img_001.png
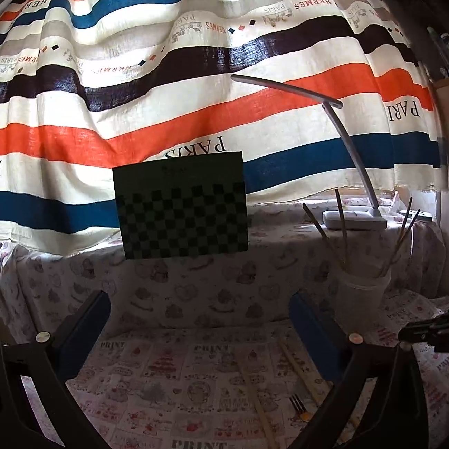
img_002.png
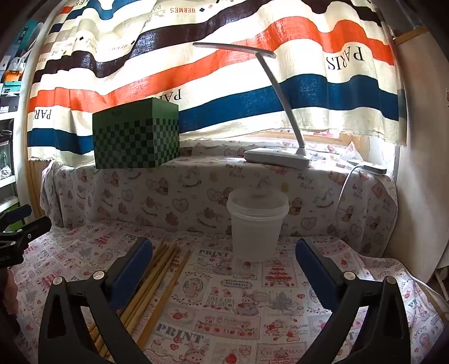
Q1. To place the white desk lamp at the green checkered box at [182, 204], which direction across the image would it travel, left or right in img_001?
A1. left

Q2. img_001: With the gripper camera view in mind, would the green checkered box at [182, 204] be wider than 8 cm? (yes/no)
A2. yes

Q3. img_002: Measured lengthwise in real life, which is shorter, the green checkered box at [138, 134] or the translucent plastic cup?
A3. the translucent plastic cup

